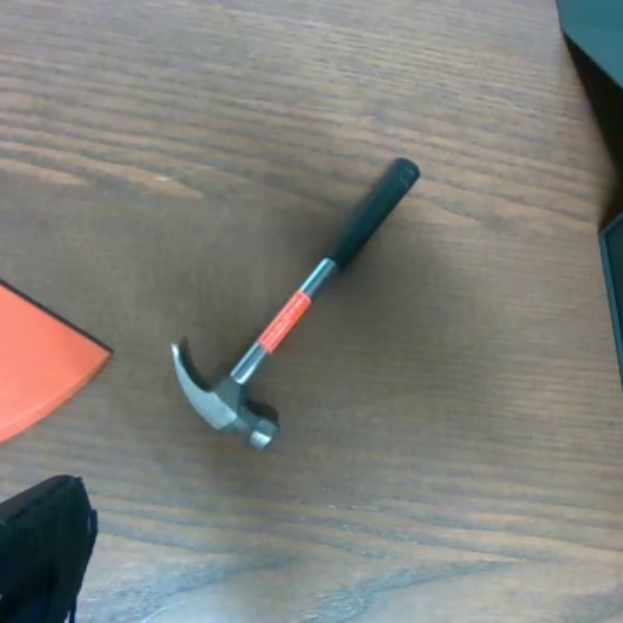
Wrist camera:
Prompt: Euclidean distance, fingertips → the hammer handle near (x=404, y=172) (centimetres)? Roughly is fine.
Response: around 26 centimeters

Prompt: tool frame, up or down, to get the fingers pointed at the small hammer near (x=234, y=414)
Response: down

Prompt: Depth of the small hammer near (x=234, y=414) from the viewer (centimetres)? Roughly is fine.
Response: around 26 centimeters

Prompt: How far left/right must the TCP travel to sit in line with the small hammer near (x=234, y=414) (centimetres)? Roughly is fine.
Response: 6 centimeters left

